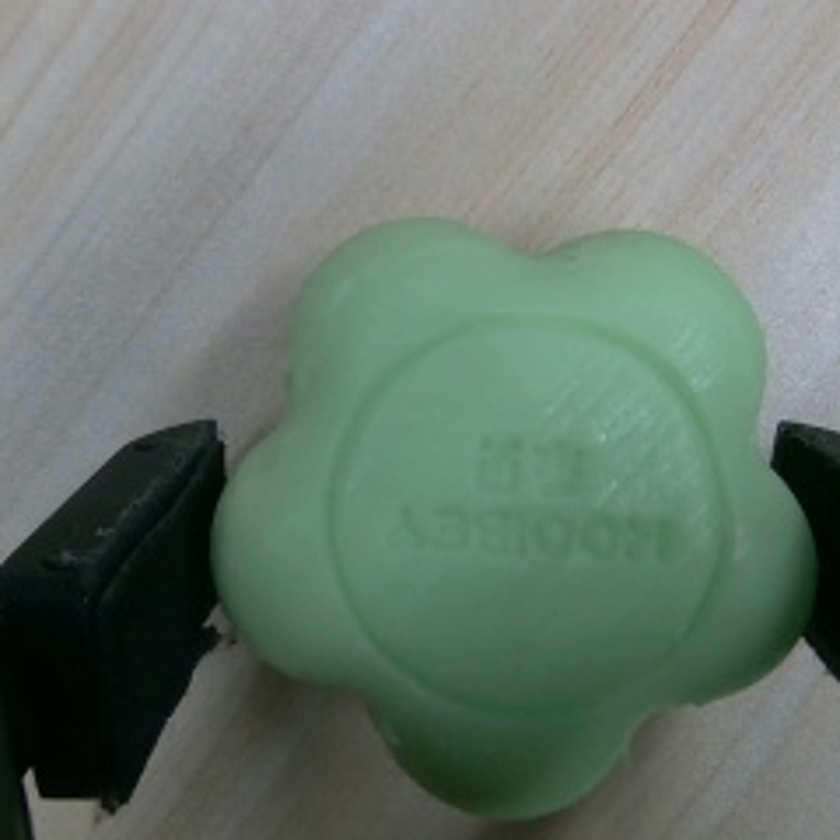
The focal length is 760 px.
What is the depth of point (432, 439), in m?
0.068
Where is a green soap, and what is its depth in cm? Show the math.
Location: (516, 547)
Endpoints: (427, 786), (638, 234)
Size in pixels = √((638 − 427)² + (786 − 234)²) = 591 px
Actual size ≈ 5.7 cm
Distance = focal length × actual size ÷ size in pixels = 760 × 5.7 ÷ 591 = 7.3 cm
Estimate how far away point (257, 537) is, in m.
0.070
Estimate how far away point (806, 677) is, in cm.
11.0
